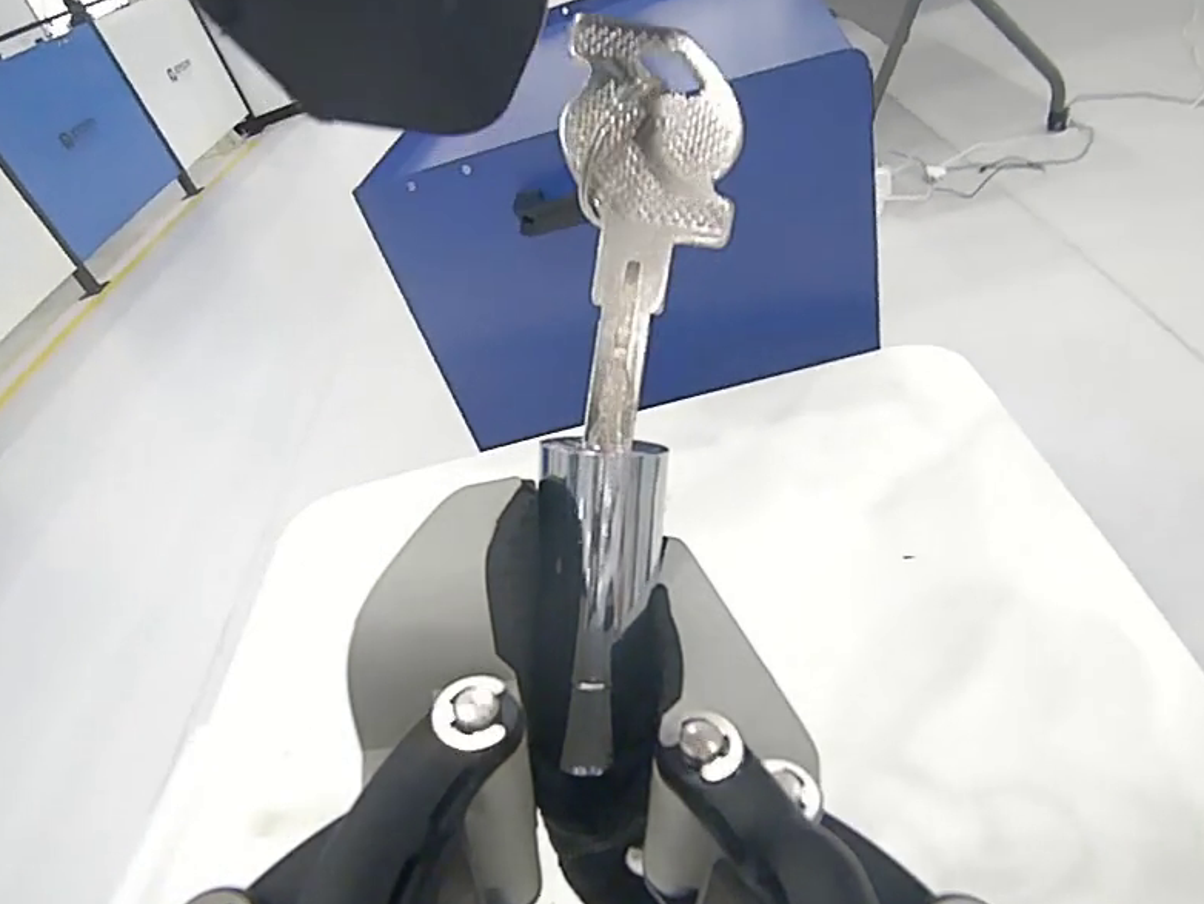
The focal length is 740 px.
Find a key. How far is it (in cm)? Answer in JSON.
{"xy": [647, 151], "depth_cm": 10.3}
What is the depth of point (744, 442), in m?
0.576
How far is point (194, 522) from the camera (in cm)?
190.7
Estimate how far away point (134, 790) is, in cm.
132.5
